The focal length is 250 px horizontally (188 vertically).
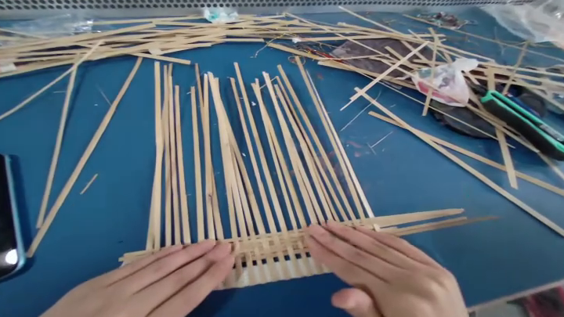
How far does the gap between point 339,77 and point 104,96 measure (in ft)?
1.08

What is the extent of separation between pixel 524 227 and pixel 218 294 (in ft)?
1.02

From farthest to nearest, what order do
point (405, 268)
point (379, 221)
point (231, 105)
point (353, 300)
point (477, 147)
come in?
point (477, 147)
point (231, 105)
point (379, 221)
point (405, 268)
point (353, 300)

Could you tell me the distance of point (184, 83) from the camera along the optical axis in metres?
0.31

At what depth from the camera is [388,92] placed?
36.2 centimetres

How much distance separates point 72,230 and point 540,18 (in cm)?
98.1

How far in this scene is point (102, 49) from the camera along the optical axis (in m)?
0.31

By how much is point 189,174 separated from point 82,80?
0.24m

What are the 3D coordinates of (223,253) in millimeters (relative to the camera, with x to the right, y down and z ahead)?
(-50, 103, 214)

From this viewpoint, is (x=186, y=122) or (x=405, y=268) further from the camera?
(x=186, y=122)

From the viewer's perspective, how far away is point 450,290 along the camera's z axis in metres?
0.19

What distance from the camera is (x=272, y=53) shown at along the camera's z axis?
1.209ft

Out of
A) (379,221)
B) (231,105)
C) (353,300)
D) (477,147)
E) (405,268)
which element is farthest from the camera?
(477,147)

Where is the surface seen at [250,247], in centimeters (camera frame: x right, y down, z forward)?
(-2.9, 10.2, 22.7)

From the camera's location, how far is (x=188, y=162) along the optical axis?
0.852 feet

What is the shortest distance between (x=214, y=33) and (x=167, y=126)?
246mm

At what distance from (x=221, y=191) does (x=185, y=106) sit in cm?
15.2

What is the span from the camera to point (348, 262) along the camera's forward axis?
0.21 metres

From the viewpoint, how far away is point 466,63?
381 millimetres

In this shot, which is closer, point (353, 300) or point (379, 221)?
point (353, 300)

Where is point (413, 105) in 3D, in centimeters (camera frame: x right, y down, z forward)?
(18.4, -10.2, 36.0)

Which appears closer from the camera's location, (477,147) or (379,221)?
(379,221)

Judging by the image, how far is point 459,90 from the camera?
363 millimetres
